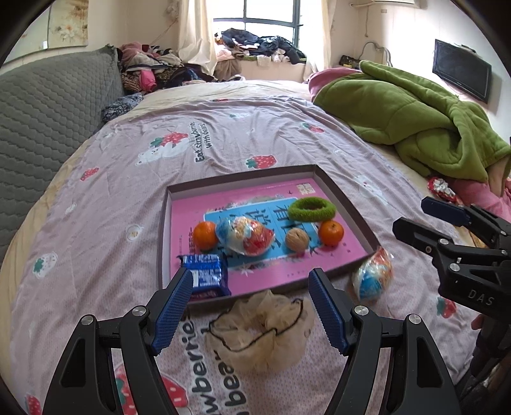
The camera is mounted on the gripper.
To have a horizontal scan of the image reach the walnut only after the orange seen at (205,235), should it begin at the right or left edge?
left
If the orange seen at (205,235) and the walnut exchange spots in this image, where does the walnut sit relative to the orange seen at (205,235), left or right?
left
